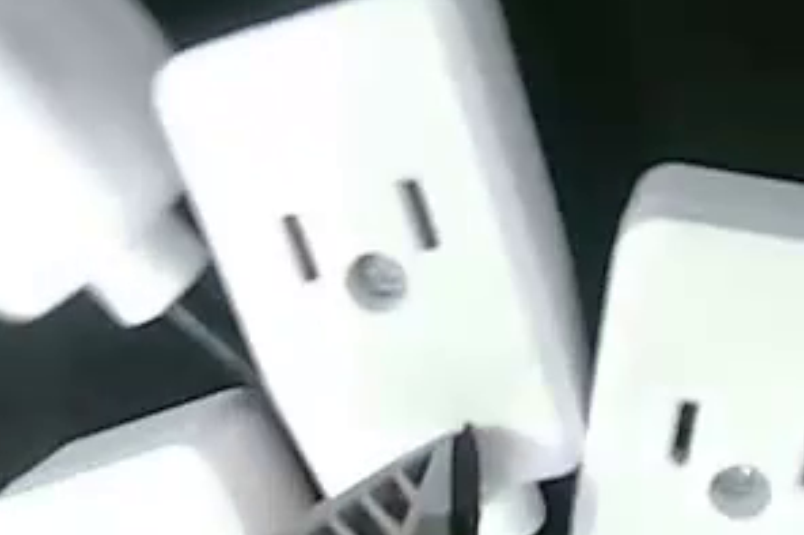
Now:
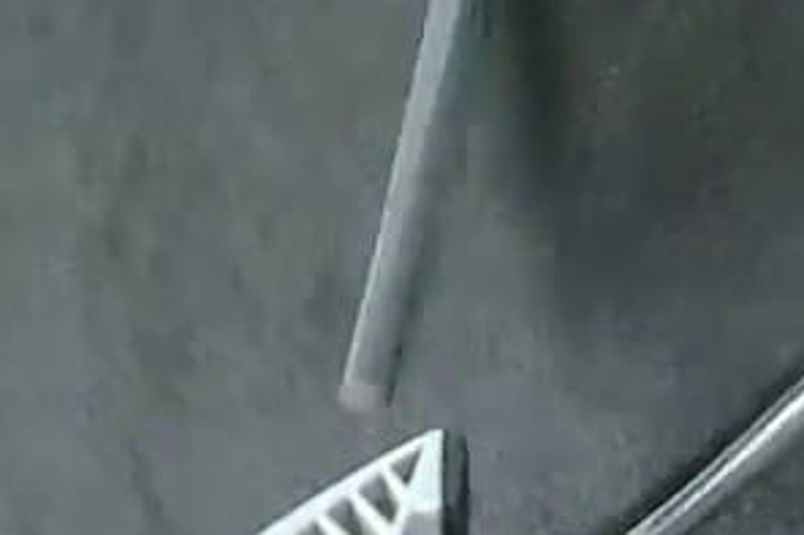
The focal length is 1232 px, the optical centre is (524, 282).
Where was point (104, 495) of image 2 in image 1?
out of view
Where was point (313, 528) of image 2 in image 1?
on the gripper
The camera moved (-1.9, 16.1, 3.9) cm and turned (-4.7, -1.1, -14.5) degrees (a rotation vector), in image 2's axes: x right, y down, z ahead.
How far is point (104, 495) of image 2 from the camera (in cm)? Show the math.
In image 1: out of view, so can't triangulate
Estimated depth ~ 17.9 cm
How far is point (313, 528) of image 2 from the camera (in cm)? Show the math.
In image 1: it moves with the camera, so can't triangulate
Estimated depth ~ 11.1 cm
